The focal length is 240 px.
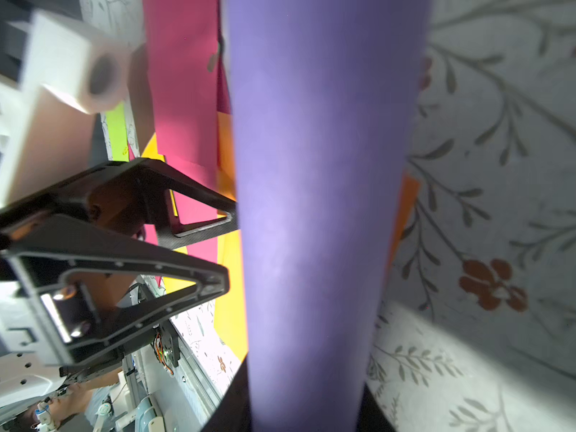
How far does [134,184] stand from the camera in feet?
0.577

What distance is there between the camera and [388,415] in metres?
0.125

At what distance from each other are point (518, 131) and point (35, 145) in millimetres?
192

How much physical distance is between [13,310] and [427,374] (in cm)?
18.4

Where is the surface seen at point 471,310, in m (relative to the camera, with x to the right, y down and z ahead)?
(0.069, 0.033, 0.088)

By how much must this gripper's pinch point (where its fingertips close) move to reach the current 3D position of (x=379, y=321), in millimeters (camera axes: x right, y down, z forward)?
(40, -1, 22)

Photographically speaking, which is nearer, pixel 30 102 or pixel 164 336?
pixel 30 102

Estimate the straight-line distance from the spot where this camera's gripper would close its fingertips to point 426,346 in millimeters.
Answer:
55

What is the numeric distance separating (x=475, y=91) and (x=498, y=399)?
103 mm

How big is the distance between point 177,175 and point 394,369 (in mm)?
178

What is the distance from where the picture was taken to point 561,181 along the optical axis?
65 millimetres

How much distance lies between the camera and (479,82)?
2.91 inches

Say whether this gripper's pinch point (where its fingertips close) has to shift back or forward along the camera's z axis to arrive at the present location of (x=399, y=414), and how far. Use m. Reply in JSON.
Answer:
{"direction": "forward", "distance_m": 0.024}

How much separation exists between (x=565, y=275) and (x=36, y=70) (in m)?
0.202

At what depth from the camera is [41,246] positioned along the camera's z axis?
10.3 cm

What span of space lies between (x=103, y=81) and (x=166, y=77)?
149 mm

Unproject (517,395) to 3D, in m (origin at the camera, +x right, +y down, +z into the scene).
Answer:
(0.081, 0.059, 0.082)

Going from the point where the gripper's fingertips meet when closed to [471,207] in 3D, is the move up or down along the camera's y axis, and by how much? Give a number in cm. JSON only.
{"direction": "up", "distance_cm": 5.2}

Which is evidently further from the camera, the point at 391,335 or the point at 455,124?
the point at 391,335

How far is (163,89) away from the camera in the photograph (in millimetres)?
258

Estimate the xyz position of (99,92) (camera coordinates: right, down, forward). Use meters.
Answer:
(-0.089, -0.055, 0.118)

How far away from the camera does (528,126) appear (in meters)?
0.067

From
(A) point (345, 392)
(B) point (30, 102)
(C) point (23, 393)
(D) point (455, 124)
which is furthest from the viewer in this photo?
(C) point (23, 393)

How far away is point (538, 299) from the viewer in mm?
73

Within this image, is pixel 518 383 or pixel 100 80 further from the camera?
pixel 100 80

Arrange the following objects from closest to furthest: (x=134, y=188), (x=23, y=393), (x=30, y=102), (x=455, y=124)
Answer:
(x=455, y=124)
(x=30, y=102)
(x=134, y=188)
(x=23, y=393)

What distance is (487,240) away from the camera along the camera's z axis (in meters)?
0.080
